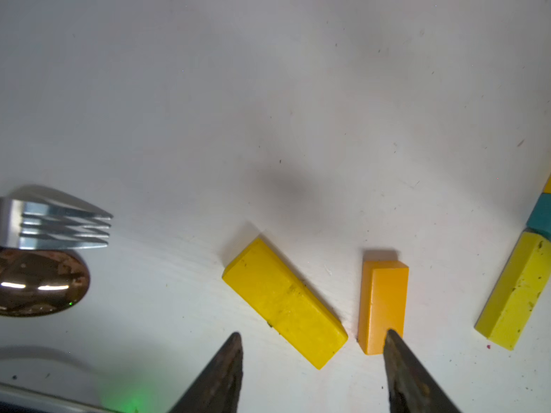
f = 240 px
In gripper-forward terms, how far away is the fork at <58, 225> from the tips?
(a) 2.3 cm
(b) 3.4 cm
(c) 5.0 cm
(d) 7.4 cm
c
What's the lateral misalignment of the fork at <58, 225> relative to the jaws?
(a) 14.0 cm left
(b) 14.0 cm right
a
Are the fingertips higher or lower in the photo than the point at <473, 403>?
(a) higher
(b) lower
a
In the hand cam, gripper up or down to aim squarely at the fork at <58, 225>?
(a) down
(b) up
b
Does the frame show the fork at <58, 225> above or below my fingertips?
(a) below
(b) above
b
